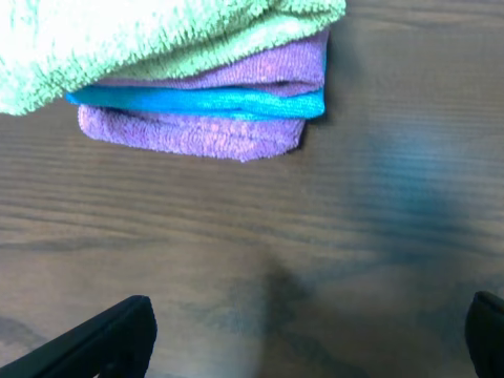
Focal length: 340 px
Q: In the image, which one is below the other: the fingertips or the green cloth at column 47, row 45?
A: the fingertips
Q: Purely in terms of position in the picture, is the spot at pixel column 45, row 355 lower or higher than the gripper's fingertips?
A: lower
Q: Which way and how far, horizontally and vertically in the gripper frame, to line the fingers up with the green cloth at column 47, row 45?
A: 0.104 m left, then 0.064 m up
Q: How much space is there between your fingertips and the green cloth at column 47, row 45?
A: 0.145 m
